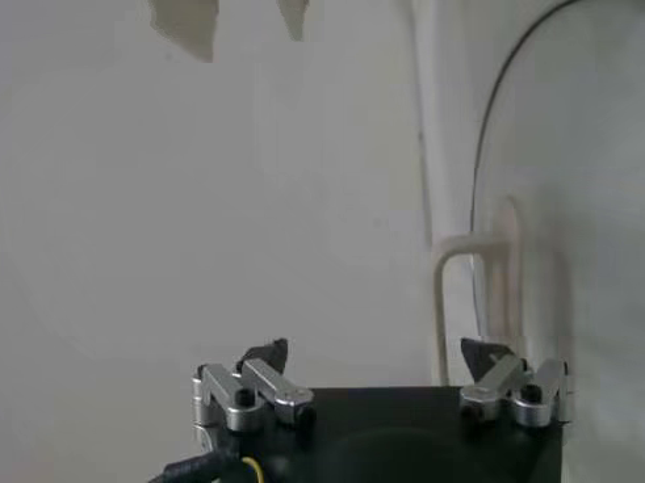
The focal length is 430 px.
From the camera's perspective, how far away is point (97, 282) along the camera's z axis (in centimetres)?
60.9

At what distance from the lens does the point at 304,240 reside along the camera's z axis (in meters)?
0.581

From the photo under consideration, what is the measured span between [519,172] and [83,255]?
22.41 inches

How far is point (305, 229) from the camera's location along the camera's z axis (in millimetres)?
580

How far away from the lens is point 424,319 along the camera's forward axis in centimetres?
57.2

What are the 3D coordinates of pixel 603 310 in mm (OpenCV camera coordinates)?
(124, 30, 180)

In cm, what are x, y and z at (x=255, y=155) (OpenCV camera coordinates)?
(-8.7, -11.3, 57.7)

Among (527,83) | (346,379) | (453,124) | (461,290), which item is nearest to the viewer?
(527,83)

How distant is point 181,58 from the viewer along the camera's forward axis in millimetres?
571

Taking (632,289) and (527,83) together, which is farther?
(527,83)

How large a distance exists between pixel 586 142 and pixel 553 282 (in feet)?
0.250

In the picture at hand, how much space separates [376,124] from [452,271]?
0.222 metres

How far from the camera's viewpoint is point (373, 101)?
1.824ft

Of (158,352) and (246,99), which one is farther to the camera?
(158,352)

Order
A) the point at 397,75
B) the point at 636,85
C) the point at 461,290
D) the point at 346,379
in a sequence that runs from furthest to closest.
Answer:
1. the point at 346,379
2. the point at 397,75
3. the point at 461,290
4. the point at 636,85

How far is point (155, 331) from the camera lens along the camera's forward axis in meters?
0.613

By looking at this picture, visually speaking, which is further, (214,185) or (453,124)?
(214,185)

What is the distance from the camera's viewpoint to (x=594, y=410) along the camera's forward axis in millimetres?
192

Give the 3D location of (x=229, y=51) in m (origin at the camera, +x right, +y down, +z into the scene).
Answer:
(-0.119, -0.245, 0.567)

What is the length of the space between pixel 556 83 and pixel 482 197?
12.9 cm

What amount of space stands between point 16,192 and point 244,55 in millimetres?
353

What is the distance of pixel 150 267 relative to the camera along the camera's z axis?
60.4 cm
